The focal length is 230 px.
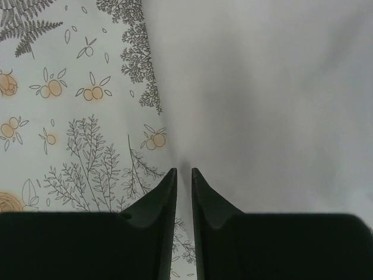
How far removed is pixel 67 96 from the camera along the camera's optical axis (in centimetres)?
18.5

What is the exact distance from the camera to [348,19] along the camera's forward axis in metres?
0.14

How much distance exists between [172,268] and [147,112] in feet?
0.43

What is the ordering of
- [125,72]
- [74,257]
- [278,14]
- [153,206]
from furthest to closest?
[125,72] > [278,14] > [153,206] > [74,257]

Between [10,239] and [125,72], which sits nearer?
[10,239]

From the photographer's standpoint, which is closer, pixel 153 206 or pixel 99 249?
pixel 99 249

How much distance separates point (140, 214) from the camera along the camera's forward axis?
7.6cm

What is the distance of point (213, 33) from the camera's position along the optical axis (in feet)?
0.53

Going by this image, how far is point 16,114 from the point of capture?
0.640 ft

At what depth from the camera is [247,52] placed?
6.25 inches

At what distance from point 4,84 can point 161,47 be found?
13.8 centimetres

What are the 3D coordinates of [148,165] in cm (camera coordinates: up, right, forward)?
(-2.0, -3.1, 18.5)

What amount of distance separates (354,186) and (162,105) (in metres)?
0.15

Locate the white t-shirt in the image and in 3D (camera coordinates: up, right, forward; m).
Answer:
[263, 87], at (0.036, 0.053, 0.161)

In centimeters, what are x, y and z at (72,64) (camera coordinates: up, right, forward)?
(5.9, -8.9, 18.1)

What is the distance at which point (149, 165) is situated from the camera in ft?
0.60

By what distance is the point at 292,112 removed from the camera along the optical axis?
0.16 m

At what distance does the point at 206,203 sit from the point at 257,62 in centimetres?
11.1
